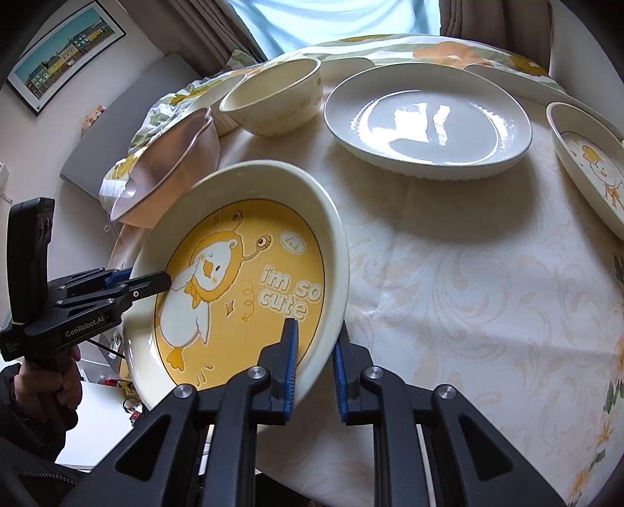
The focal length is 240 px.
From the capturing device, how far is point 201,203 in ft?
0.617

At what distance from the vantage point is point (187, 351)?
15.2 centimetres

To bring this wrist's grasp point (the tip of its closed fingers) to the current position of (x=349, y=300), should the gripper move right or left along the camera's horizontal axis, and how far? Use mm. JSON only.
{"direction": "right", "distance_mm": 20}

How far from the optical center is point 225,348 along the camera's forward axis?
0.469 ft

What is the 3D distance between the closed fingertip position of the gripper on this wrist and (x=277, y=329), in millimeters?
22

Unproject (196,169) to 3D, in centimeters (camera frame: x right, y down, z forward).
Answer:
(-10.4, -8.7, 18.4)

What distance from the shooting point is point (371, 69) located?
0.588 feet

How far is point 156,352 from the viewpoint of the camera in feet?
0.525

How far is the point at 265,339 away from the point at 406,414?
0.318 feet

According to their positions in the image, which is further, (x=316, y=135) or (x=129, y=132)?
(x=129, y=132)

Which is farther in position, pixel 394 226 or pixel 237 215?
pixel 237 215

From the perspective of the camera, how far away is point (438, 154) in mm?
155

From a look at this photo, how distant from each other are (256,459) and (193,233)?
18.9cm

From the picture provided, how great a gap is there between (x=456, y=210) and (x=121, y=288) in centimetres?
24.9

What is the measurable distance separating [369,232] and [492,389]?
0.122m

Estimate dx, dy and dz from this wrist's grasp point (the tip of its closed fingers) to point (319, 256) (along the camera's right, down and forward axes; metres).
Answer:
(0.003, -0.043, 0.015)

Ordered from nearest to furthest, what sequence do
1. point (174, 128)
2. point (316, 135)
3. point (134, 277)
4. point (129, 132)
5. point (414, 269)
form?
point (414, 269), point (134, 277), point (316, 135), point (174, 128), point (129, 132)

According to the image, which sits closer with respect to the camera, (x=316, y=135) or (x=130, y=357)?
(x=130, y=357)

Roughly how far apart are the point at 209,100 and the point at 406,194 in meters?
0.339

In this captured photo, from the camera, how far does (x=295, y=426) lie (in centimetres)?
11.6

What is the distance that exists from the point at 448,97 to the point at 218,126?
280 millimetres

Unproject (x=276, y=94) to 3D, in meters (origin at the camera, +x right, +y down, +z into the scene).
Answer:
(-0.030, -0.144, 0.161)

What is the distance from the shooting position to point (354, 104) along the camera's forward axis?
0.625ft

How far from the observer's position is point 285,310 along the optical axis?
13.9cm

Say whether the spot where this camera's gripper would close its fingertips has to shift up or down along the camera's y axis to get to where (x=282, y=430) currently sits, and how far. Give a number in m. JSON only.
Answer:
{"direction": "down", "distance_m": 0.060}

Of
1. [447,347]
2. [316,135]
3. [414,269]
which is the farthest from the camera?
[316,135]

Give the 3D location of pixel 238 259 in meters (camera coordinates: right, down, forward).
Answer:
(-0.054, -0.005, 0.168)
